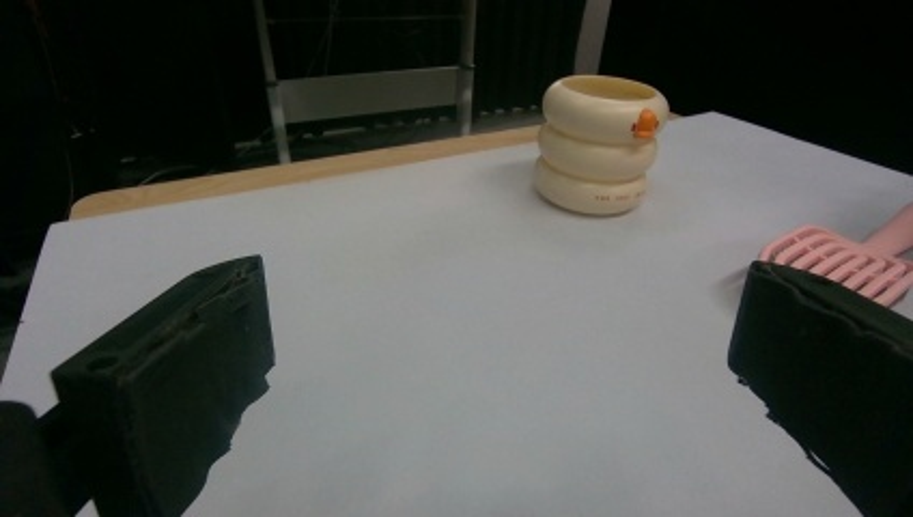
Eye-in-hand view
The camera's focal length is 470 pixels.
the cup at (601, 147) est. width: 10 cm.
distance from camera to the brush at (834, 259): 30 cm.
